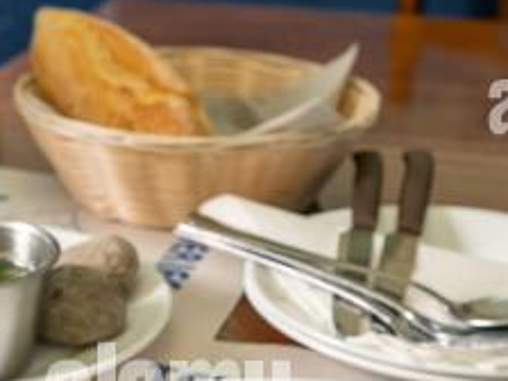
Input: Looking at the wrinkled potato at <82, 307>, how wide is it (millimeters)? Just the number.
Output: 39
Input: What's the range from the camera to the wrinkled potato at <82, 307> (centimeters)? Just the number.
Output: 87.9
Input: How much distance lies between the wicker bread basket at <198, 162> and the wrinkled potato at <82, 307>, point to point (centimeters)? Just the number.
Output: 15.1
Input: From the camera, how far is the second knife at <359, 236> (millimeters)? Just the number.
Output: 976
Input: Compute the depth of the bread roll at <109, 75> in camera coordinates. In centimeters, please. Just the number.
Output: 104.9
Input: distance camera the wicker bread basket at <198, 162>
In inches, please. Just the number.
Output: 39.1
